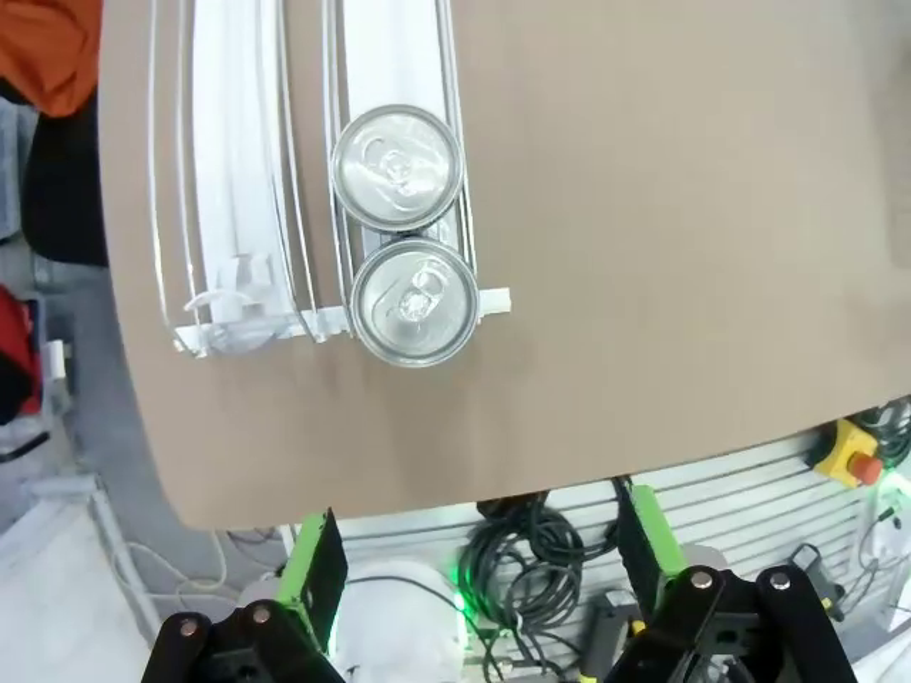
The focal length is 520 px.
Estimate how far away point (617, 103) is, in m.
0.34
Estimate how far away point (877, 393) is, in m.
0.42
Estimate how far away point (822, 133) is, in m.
0.35
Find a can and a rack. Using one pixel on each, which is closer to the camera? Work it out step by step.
Can: pixel (396, 155), depth ≈ 20.3 cm
Rack: pixel (251, 295), depth ≈ 34.3 cm
Compare the depths: 20.3 < 34.3
Closer: can
